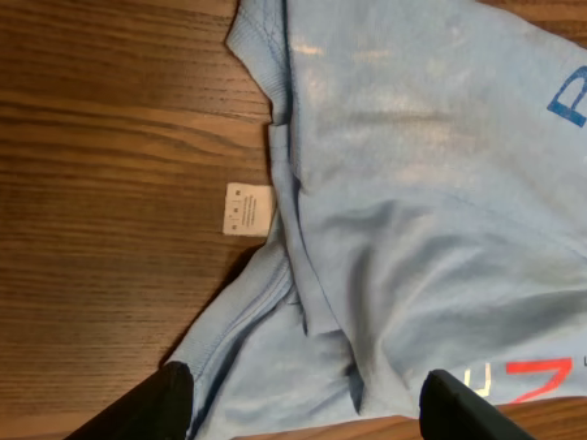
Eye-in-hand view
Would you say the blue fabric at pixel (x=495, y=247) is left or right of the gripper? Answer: Right.
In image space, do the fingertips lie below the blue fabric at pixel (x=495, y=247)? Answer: Yes.
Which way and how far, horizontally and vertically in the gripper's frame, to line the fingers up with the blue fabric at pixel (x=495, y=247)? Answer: 4.3 in right and 1.7 in down.
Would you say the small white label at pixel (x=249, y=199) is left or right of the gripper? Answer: Left.
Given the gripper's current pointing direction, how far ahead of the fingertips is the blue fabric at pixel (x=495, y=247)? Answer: 5.9 in.
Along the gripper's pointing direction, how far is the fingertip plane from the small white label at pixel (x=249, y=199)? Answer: 4.8 in.
